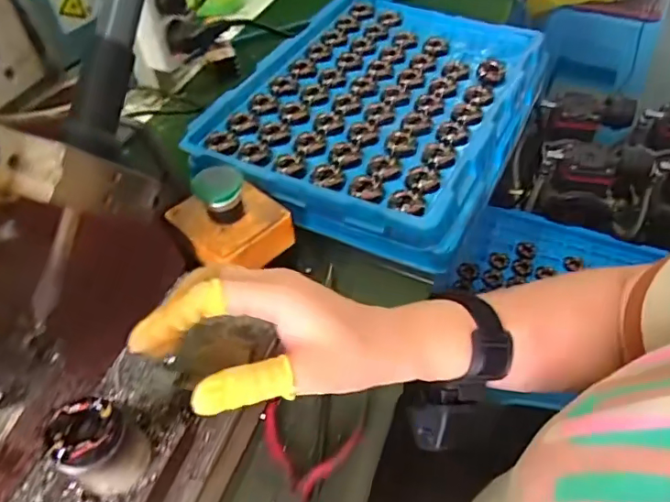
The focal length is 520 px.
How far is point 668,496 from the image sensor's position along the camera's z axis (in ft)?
0.707

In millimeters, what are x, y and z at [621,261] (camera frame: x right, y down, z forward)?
(474, 17, 824)

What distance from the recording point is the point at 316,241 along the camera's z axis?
455 mm

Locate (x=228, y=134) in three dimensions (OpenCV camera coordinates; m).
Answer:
(-0.105, -0.116, 0.521)

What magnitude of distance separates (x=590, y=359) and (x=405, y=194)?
197mm

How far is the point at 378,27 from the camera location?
647 mm

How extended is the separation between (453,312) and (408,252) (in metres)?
0.108

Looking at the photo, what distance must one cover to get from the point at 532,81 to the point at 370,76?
0.593ft

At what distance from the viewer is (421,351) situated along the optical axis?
30.1 centimetres

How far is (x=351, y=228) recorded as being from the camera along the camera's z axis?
0.442 meters

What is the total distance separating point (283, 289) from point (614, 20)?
4.825 feet

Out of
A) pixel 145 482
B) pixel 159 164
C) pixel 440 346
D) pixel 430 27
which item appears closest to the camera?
pixel 145 482

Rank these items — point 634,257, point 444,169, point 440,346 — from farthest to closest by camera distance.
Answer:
point 634,257 > point 444,169 > point 440,346

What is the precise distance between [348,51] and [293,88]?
101mm

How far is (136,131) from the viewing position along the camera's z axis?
1.229 feet

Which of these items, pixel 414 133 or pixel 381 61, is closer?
pixel 414 133

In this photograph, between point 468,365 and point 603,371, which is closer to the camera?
point 468,365

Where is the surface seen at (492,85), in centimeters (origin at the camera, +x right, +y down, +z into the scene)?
(17.3, -18.1, 55.8)

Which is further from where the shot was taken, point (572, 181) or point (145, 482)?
point (572, 181)

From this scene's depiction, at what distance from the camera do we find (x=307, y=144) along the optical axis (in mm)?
503

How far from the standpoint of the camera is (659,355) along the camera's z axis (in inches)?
10.85

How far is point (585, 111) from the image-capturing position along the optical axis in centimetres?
94.6

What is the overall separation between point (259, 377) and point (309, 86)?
1.294ft
